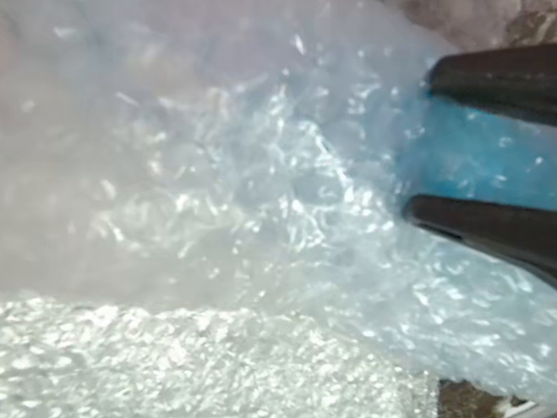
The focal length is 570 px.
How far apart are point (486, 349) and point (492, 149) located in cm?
4.9

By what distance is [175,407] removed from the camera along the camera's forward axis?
0.197 metres

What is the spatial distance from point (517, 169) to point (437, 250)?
0.98 inches

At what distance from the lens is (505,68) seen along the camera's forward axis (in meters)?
0.111

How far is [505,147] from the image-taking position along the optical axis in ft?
0.439

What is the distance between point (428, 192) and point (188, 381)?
0.109m

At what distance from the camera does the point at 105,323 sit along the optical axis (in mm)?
171

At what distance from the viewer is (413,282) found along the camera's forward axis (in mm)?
139

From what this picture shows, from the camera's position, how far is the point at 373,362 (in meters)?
0.235

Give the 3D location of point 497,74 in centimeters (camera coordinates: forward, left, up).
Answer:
(11.2, -4.1, 2.4)

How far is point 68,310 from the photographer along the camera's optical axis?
0.164 m

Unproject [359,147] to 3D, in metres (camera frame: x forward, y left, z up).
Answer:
(0.125, -0.017, 0.012)

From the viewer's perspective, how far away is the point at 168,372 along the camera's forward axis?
0.623 feet

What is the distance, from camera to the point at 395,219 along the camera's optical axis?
0.430 ft

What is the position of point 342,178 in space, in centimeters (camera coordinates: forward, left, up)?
(12.6, -1.3, 0.6)
